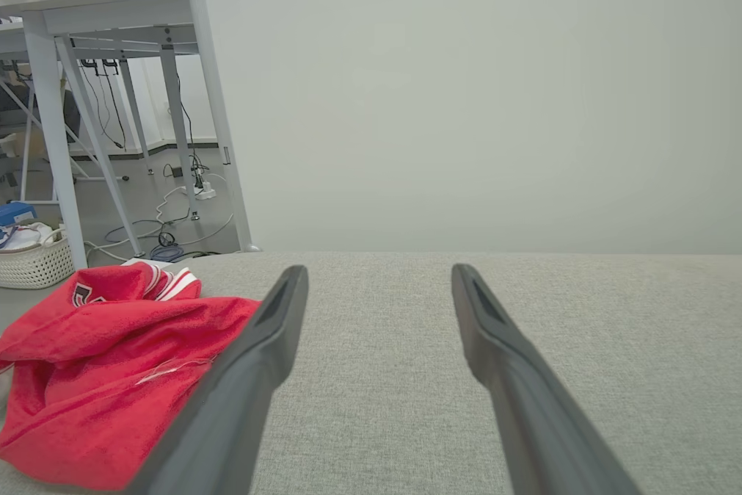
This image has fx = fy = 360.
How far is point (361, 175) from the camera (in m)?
0.687
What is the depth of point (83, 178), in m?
2.291
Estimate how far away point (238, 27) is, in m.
0.588
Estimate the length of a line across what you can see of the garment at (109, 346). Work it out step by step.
Real span ≈ 20.5 cm
Opposite edges: (19, 470), (166, 271)
Apparent span = √((166 - 19)² + (470 - 271)²) = 247 px
